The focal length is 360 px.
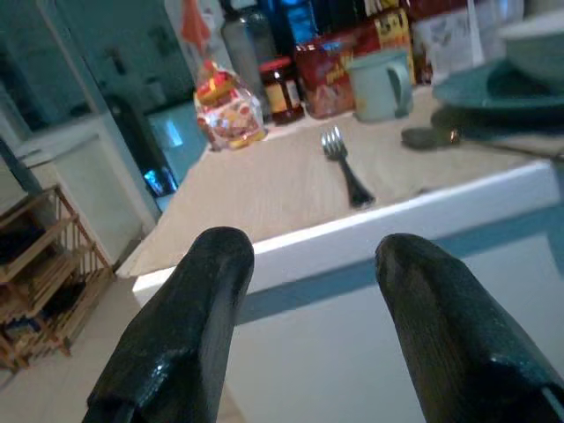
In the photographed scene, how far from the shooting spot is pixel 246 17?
61.7 cm

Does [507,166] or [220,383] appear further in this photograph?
[507,166]

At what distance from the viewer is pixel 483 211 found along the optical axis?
27.1 centimetres

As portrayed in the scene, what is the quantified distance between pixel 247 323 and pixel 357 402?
0.165 m

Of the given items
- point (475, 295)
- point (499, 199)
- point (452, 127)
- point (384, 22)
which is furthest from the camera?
point (384, 22)

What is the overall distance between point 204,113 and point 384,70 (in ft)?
0.923

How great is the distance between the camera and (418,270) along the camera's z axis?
8.0 cm

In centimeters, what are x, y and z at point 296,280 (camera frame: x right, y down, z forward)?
(0.9, 5.5, 28.9)

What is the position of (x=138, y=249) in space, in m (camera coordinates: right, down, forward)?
(-0.146, 0.037, 0.357)

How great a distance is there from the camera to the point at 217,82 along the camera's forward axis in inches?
21.91

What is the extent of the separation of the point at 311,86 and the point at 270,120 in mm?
107

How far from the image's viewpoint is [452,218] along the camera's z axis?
272mm

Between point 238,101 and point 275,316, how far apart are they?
374 mm

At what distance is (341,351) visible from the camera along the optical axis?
1.138ft

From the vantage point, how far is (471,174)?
0.279 metres

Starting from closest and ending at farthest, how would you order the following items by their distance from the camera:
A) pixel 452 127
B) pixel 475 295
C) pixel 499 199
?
pixel 475 295
pixel 499 199
pixel 452 127

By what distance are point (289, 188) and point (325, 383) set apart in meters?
0.205

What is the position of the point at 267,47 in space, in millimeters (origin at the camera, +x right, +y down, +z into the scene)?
(-33, -297, 643)

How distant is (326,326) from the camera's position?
1.083 feet

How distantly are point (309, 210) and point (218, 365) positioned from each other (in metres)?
0.243

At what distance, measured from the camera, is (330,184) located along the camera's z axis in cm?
34.9

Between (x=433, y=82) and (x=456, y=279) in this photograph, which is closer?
(x=456, y=279)

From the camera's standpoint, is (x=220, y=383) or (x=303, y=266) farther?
(x=303, y=266)
